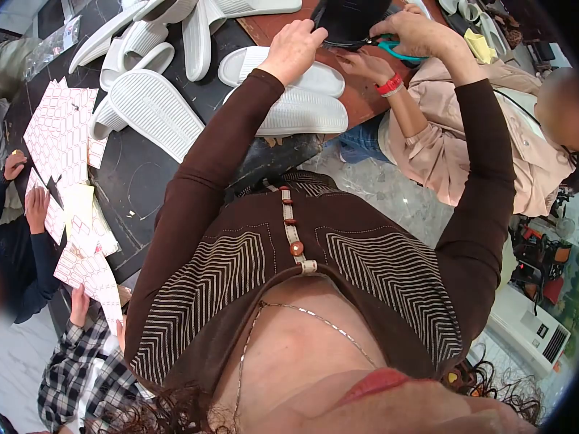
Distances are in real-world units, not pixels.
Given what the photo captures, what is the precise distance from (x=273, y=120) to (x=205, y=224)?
24.8cm

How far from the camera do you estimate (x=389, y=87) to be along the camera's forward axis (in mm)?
349

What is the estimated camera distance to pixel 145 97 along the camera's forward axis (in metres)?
0.309

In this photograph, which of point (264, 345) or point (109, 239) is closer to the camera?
point (264, 345)

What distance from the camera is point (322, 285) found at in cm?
19.1

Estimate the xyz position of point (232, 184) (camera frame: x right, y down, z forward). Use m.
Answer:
(-0.128, -0.074, 0.493)

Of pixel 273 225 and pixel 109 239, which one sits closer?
pixel 273 225

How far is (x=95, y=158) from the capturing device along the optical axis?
40.7 cm

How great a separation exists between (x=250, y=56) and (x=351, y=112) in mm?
273

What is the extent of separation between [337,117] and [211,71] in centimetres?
30.9

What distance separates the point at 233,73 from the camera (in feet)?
1.284

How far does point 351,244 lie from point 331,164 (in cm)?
127.9

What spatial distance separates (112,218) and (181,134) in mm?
313

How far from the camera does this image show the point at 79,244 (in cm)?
43.3

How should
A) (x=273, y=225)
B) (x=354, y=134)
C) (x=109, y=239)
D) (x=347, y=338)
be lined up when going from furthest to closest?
1. (x=354, y=134)
2. (x=109, y=239)
3. (x=273, y=225)
4. (x=347, y=338)

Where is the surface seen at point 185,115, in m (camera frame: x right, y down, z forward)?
(-0.205, -0.207, 0.377)

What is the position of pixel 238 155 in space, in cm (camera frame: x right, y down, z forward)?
(-7.3, -9.1, 31.3)

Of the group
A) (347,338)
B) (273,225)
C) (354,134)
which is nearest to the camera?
(347,338)

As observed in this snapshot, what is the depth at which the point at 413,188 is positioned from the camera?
1579mm

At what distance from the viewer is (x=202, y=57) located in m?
0.317

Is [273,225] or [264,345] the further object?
[273,225]

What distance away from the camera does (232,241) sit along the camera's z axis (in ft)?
0.729

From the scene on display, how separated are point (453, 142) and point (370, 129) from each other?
1.196 feet
